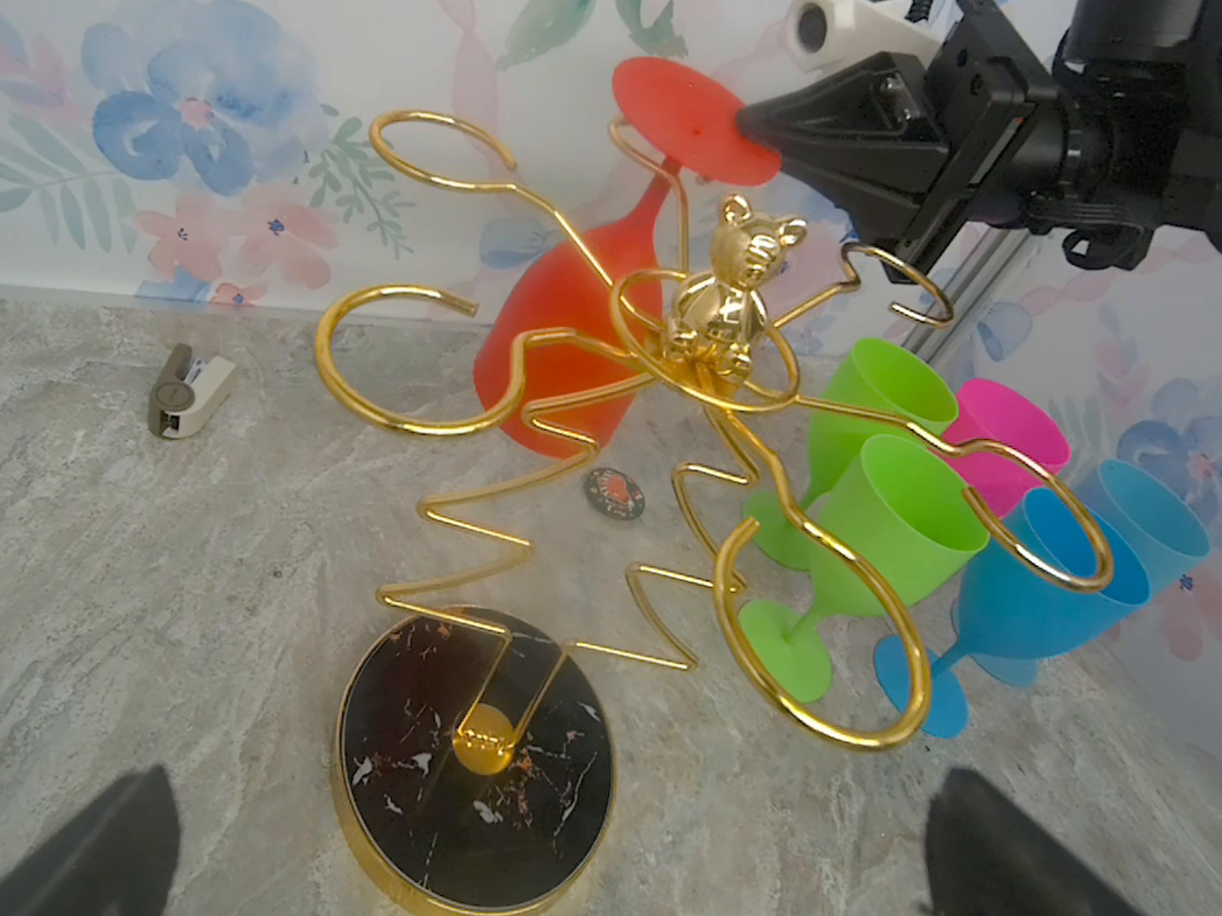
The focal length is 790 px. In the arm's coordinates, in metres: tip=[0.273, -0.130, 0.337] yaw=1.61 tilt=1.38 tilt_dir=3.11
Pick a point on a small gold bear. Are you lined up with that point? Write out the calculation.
Small gold bear: pixel (719, 319)
Spot straight below the gripper: below the image
Error right in the image ≈ 0.067 m
Error up in the image ≈ 0.157 m
Image right, in the arm's axes = (cos(yaw), sin(yaw)) = (cos(1.61), sin(1.61)) = (-0.039, 0.999)
Image up, in the arm's axes = (-sin(yaw), cos(yaw)) = (-0.999, -0.039)
Move = error right · image right + error up · image up = 0.067 · (-0.039, 0.999) + 0.157 · (-0.999, -0.039) = (-0.159, 0.061) m
Target = tip + move = (0.273, -0.130) + (-0.159, 0.061) = (0.114, -0.069) m
Distance to move = √((-0.159)² + 0.061²) = 0.170 m
Lined up (within 0.02 m)? 0.170 ≥ 0.02, so no
